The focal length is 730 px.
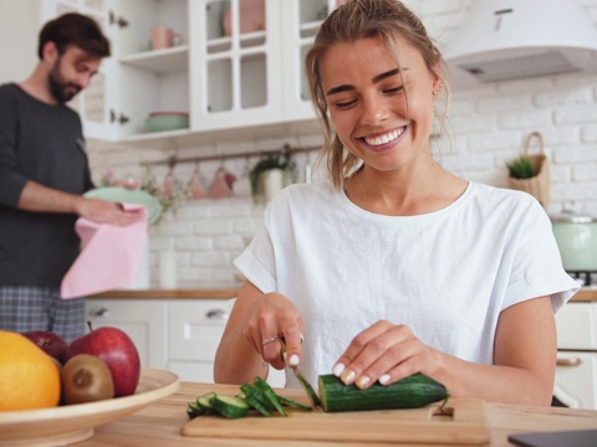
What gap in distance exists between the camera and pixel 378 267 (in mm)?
1375

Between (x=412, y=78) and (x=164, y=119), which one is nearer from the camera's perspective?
(x=412, y=78)

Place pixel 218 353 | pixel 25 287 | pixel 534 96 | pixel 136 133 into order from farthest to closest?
pixel 136 133 > pixel 534 96 > pixel 25 287 > pixel 218 353

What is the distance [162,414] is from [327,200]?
72 cm

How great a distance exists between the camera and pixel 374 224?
4.64 ft

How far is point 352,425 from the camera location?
2.41 ft

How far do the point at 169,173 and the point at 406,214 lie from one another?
2.44 meters

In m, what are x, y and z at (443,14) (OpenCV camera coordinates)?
(0.62, -0.89, 3.15)

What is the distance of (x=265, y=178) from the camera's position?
3342mm

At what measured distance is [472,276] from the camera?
1.32 m

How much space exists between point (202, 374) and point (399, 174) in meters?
1.74

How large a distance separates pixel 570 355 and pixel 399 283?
1.26 meters

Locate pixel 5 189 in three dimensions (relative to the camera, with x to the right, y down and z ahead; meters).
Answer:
(-0.98, -0.11, 2.40)

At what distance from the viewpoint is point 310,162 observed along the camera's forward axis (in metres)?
3.39

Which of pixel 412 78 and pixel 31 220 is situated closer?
pixel 412 78

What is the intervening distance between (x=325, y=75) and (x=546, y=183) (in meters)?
1.76

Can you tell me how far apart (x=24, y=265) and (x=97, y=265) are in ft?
0.83

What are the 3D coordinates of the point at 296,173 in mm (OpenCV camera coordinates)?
(-9, -232, 3382)

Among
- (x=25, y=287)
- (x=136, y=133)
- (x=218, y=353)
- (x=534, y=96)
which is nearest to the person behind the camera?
(x=218, y=353)

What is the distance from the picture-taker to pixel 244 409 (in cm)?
80

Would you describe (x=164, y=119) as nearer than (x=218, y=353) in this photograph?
No

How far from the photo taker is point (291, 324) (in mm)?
996

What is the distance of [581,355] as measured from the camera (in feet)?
7.72
